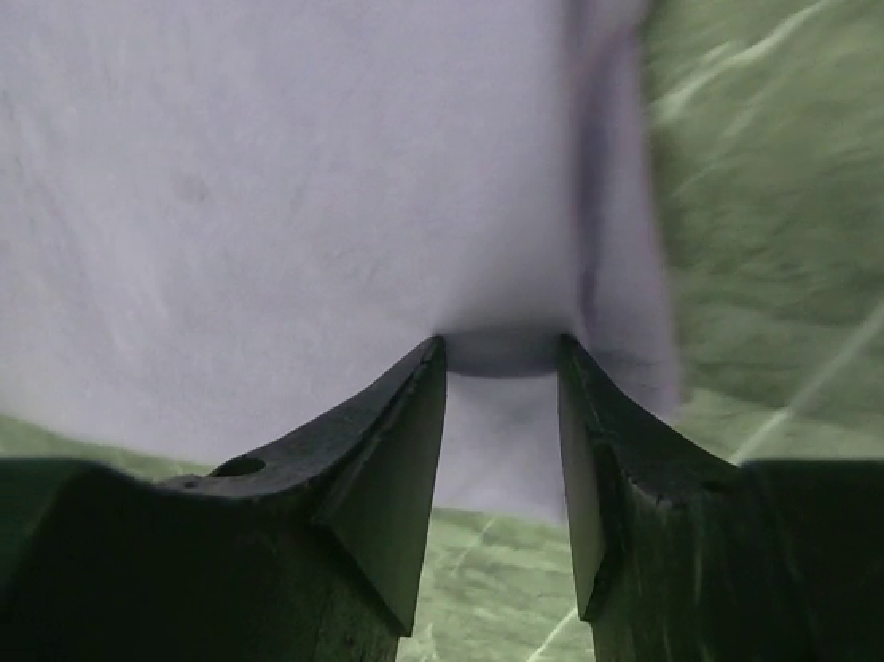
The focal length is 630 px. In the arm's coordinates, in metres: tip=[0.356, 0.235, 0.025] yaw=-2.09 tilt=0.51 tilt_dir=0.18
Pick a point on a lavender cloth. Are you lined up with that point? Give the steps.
Lavender cloth: pixel (316, 136)
Where the gripper would land: (507, 343)
Gap right in the picture ≈ -0.045 m
Gap up in the picture ≈ 0.048 m
Picture right, in the arm's axes = (cos(yaw), sin(yaw)) = (cos(-2.09), sin(-2.09)) = (-0.496, -0.868)
Picture up, in the arm's axes = (-sin(yaw), cos(yaw)) = (0.868, -0.496)
Move = gap right · picture right + gap up · picture up = -0.045 · (-0.496, -0.868) + 0.048 · (0.868, -0.496) = (0.064, 0.015) m
Target = tip + move = (0.356, 0.235) + (0.064, 0.015) = (0.420, 0.250) m
Length of the move = √(0.064² + 0.015²) = 0.066 m
Lined up (within 0.02 m)? 0.066 ≥ 0.02, so no
